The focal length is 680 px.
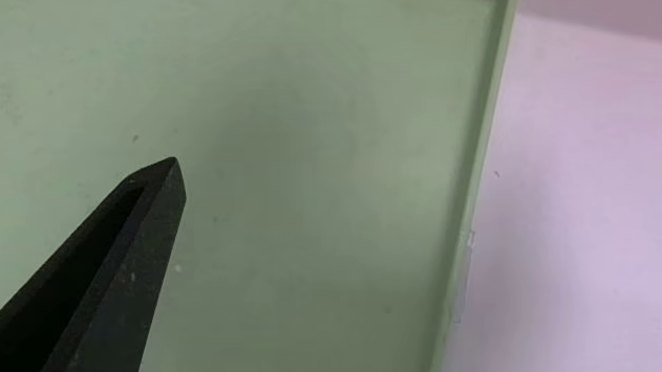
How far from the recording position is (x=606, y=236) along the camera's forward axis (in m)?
0.215

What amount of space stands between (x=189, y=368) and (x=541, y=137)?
13.7 cm

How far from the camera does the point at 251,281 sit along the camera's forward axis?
21.9cm

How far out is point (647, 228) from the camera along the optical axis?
21.4 cm

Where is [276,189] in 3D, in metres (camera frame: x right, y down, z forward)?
(-0.018, 0.001, 0.228)

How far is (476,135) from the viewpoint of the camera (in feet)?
0.747

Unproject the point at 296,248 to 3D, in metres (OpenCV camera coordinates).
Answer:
(-0.011, 0.020, 0.221)

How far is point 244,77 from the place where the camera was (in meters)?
0.243

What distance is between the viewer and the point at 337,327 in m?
0.211

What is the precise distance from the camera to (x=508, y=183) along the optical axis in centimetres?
22.3

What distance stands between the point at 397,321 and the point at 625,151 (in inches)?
3.80

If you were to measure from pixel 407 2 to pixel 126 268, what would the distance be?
0.181 m

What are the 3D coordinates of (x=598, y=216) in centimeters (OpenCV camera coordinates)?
(8.8, 1.0, 21.7)

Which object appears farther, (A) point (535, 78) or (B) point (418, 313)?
(A) point (535, 78)

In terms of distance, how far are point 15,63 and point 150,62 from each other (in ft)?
0.160

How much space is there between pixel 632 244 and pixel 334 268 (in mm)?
97

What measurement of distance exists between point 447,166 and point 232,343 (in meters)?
0.090

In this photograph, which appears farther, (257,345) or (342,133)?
(342,133)

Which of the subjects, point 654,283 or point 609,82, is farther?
point 609,82

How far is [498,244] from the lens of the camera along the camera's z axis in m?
0.217

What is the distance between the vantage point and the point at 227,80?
24.3cm
